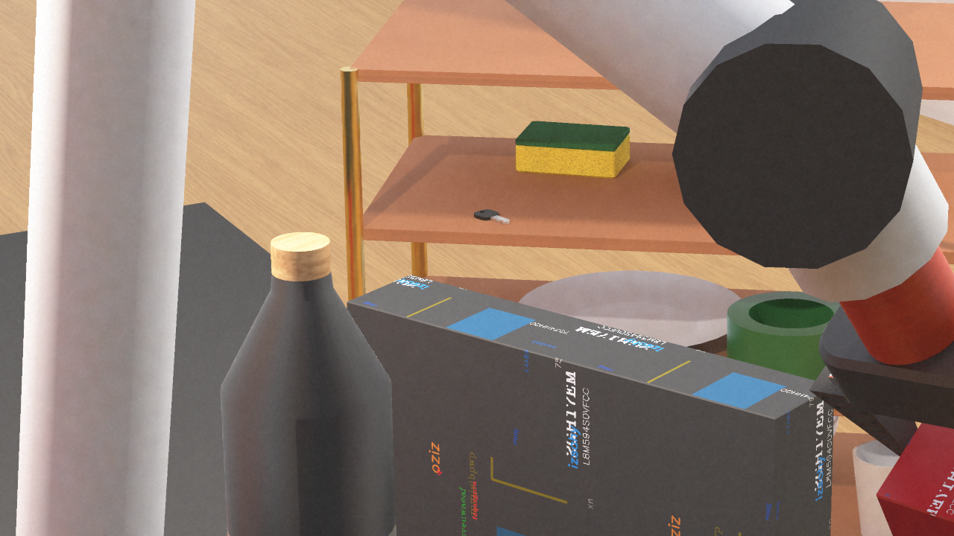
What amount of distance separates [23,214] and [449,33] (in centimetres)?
197.8

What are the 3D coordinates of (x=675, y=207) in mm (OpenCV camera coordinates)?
(176, -54, 2571)

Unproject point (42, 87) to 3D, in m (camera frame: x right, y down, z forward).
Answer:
(-0.193, -0.080, 1.285)

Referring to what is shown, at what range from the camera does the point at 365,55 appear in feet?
8.287

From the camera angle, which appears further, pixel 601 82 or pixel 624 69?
pixel 601 82

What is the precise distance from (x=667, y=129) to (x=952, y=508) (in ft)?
11.678

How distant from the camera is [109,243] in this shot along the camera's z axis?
4.249 ft

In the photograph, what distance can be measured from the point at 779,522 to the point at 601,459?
0.116 metres

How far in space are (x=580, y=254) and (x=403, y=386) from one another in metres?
2.524

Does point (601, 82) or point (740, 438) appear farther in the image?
point (601, 82)

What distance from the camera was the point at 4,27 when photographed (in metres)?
5.509

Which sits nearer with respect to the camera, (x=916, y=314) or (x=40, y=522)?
(x=916, y=314)

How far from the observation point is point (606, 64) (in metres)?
1.161

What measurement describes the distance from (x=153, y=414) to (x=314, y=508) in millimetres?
151

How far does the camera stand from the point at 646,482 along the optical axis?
161.1 centimetres

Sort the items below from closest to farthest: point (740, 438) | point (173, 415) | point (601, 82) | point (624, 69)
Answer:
point (624, 69) < point (740, 438) < point (173, 415) < point (601, 82)

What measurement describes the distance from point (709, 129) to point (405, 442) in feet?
2.099

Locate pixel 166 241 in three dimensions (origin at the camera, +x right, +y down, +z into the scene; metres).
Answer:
(-0.141, -0.012, 1.311)

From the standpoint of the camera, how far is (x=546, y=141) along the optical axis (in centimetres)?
265.7

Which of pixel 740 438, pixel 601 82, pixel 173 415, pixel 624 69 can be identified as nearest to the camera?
pixel 624 69

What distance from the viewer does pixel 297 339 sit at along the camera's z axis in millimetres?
1452

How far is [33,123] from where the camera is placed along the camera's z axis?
1.299 meters

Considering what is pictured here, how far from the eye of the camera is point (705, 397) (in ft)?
5.148
